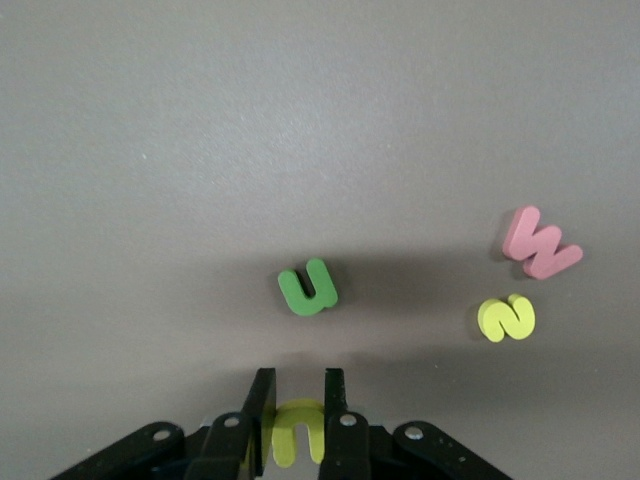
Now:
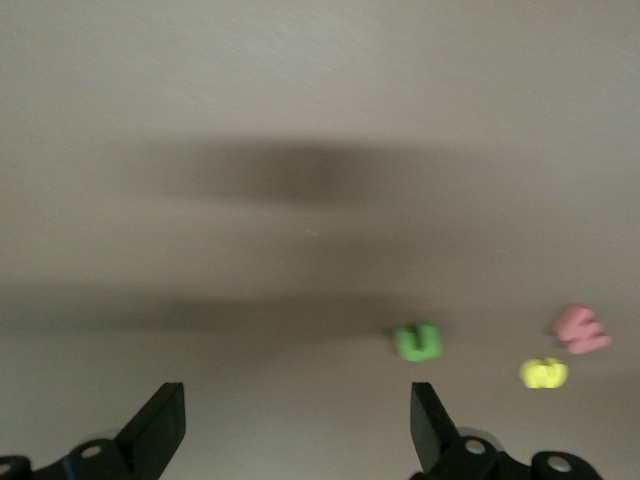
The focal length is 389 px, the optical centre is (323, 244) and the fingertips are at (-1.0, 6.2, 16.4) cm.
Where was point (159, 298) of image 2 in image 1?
out of view
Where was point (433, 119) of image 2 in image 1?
out of view
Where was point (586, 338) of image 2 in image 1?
[546, 253]
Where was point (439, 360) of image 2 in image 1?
[348, 314]
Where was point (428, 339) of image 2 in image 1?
[317, 278]
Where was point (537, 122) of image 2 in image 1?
out of view
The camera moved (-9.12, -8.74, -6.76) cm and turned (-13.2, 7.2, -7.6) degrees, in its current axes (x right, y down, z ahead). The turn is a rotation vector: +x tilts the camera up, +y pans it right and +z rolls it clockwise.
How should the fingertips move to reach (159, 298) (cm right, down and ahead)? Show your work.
Match in image 1: out of view, so can't triangulate
Depth: about 22.9 cm
Right of the camera = (x - centre x) * depth / focal length = (159 - 323) * 22.9 / 389 = -9.7 cm
Down from the camera = (y - centre y) * depth / focal length = (298 - 244) * 22.9 / 389 = 3.2 cm
Offset = (right, down, depth) - fingertips = (-9.7, 3.2, 22.9) - (-1.0, 6.2, 16.4) = (-8.7, -3.0, 6.5) cm
If I closed now, would that point be between the fingertips? no
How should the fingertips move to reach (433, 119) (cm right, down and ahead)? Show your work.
Match in image 1: out of view, so can't triangulate
Depth: about 20.6 cm
Right of the camera = (x - centre x) * depth / focal length = (433 - 323) * 20.6 / 389 = 5.8 cm
Down from the camera = (y - centre y) * depth / focal length = (119 - 244) * 20.6 / 389 = -6.6 cm
Offset = (right, down, depth) - fingertips = (5.8, -6.6, 20.6) - (-1.0, 6.2, 16.4) = (6.8, -12.8, 4.2) cm
If I closed now, would that point be between the fingertips? no
